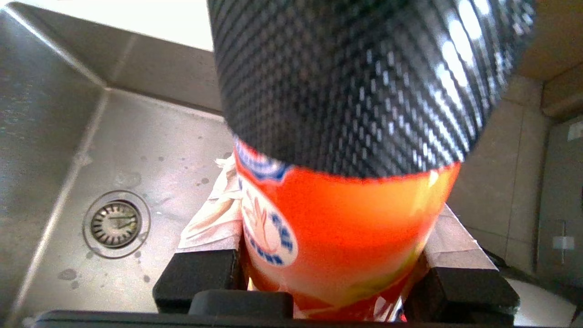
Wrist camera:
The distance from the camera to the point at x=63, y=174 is 51.5 centimeters.
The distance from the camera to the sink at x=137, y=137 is 54.9 centimeters.
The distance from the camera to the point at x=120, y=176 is 53.2 centimeters.
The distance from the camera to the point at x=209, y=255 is 8.4 centimeters.
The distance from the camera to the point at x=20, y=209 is 45.7 centimeters.
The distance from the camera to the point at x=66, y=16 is 38.0 centimeters.
